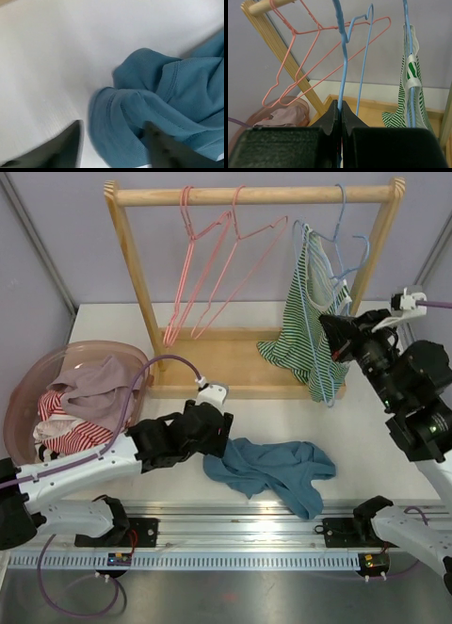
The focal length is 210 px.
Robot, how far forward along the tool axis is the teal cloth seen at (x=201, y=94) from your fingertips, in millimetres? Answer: About 76 mm
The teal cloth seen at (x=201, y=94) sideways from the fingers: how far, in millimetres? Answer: Right by 97 mm
